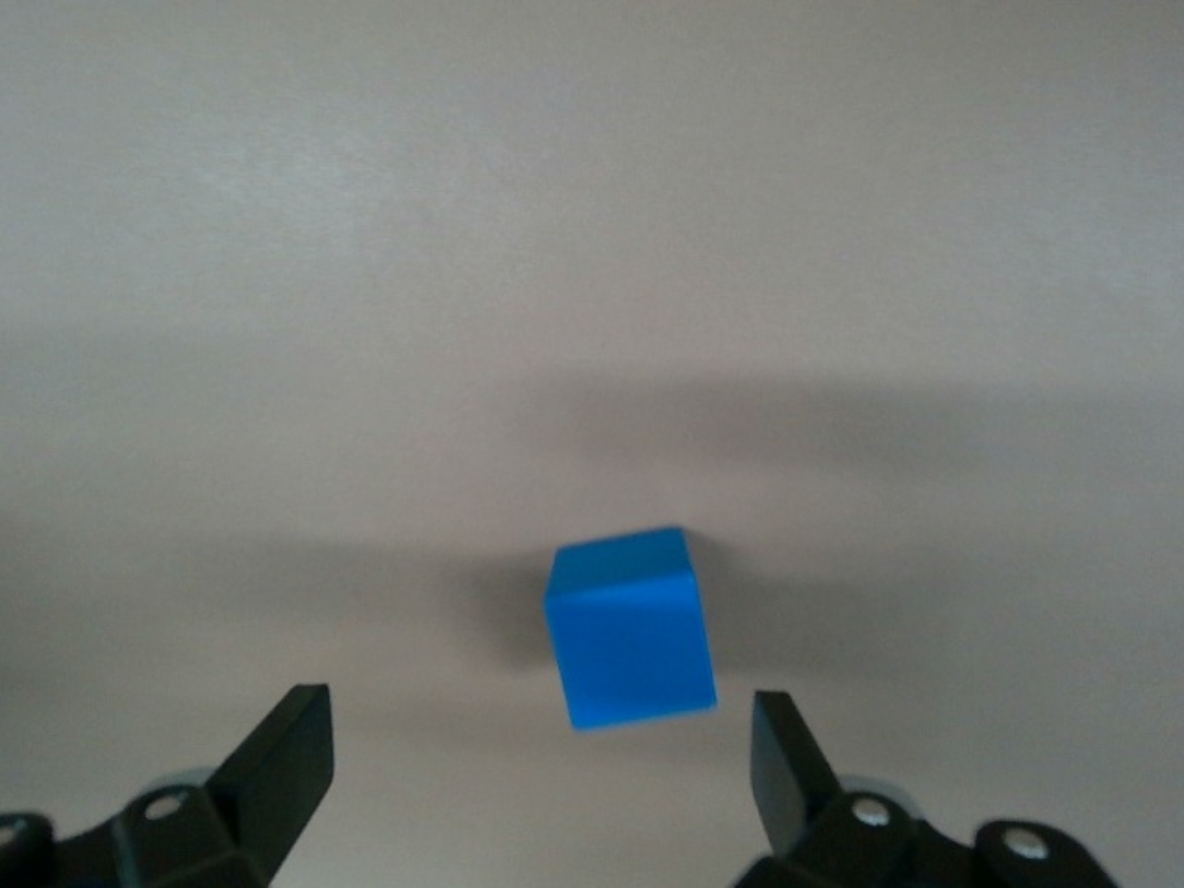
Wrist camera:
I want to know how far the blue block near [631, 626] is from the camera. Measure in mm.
~230 mm
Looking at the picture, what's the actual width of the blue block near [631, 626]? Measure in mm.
~50 mm
